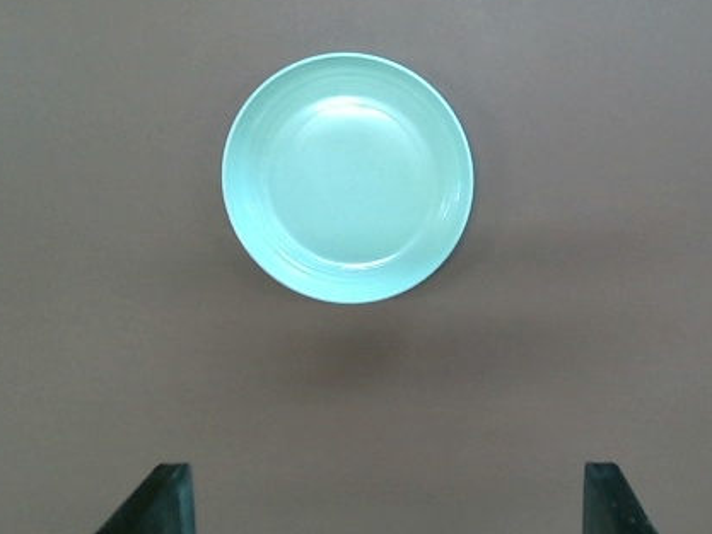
Operator: 50 centimeters of clearance, enough for the green plate at pixel 349,159? Reply YES or NO.
Robot: YES
Operator: How far back from the lens is the green plate at pixel 349,159?
Robot: about 53.8 centimeters
